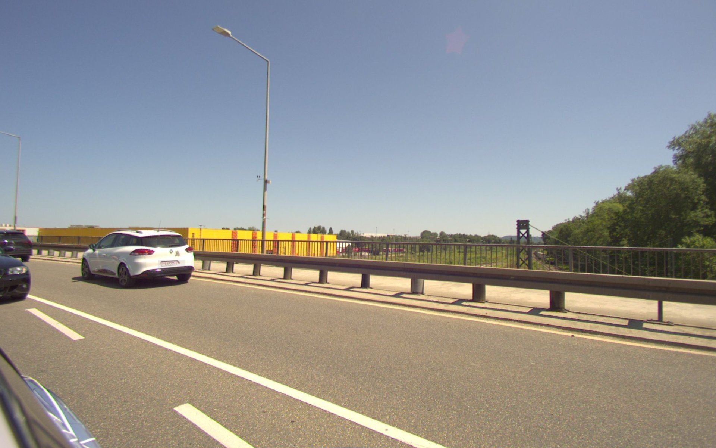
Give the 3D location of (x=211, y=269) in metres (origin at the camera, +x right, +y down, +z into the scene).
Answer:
(-5.02, 1.62, 13.23)

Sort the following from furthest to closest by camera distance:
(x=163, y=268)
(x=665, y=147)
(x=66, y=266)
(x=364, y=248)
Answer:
(x=665, y=147) > (x=66, y=266) > (x=364, y=248) > (x=163, y=268)

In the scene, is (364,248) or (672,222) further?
(672,222)

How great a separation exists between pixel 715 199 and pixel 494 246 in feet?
269

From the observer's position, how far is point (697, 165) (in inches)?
2633

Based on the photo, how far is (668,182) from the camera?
6248 cm

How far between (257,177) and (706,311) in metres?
14.3

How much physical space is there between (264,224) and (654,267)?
8493 centimetres

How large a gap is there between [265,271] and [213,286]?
292 cm

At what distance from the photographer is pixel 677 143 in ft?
237

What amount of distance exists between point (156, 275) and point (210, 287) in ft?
4.24

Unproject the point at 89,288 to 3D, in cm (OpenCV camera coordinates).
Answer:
(-669, 162, 948)

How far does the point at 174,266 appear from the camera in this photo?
9.33 m

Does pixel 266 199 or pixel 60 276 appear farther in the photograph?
pixel 266 199

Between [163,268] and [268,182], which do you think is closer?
[163,268]

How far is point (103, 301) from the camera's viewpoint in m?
7.72

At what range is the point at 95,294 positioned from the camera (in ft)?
28.2

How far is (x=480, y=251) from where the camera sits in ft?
31.2

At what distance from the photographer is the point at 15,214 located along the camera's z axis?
2867 cm

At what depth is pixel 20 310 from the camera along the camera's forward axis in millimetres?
6813

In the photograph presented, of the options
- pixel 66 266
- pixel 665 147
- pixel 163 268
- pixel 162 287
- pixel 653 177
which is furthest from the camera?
pixel 665 147

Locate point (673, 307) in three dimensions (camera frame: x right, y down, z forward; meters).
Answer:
(5.57, 1.42, 6.46)

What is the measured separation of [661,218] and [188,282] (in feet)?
290
